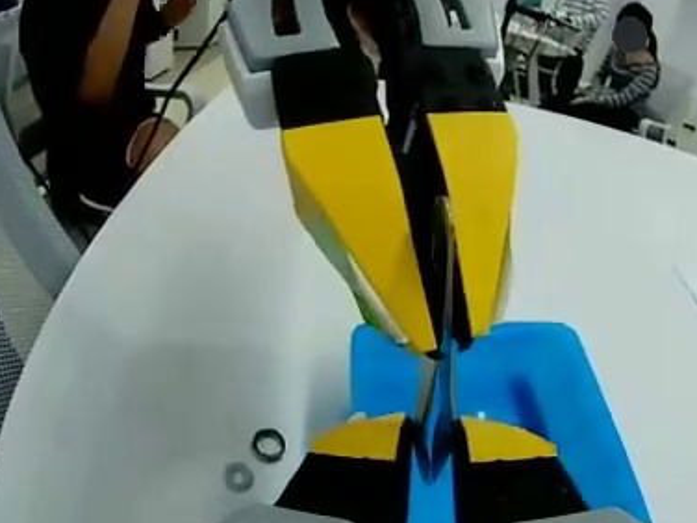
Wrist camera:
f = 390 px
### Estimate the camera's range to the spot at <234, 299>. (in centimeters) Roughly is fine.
26 cm.

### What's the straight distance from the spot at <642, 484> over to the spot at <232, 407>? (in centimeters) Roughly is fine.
It comes to 25 cm.

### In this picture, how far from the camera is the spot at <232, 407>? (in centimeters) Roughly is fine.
Maybe 20 cm.

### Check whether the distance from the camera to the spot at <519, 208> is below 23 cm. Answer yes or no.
No

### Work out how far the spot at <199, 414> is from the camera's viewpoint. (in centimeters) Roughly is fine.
I'd say 20 cm.

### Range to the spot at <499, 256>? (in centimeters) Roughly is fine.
Looks like 7 cm.

